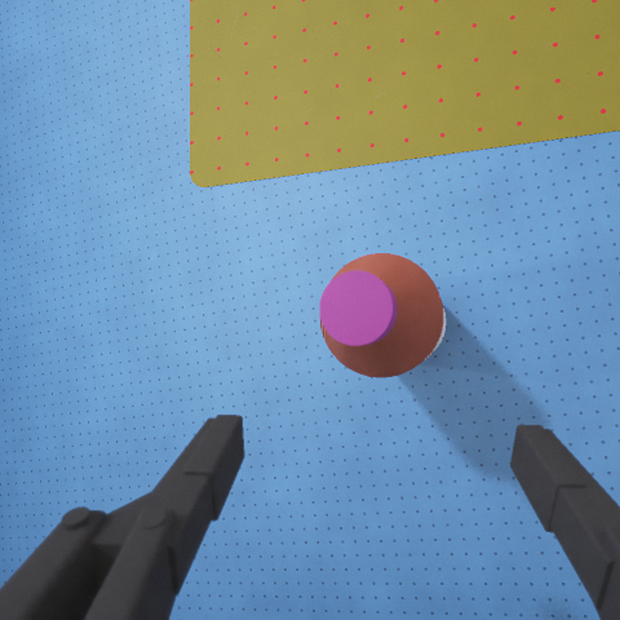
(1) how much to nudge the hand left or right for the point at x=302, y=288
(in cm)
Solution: 5.5 centimeters to the left
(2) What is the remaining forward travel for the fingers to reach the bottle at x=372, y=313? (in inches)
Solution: 1.8 inches
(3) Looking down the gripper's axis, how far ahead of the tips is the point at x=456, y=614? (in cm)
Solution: 12.2 centimeters
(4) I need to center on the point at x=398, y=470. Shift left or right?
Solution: Right
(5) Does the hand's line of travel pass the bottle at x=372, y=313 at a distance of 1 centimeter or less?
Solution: No
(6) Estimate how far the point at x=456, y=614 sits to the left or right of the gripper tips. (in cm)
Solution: 7.0 centimeters to the right
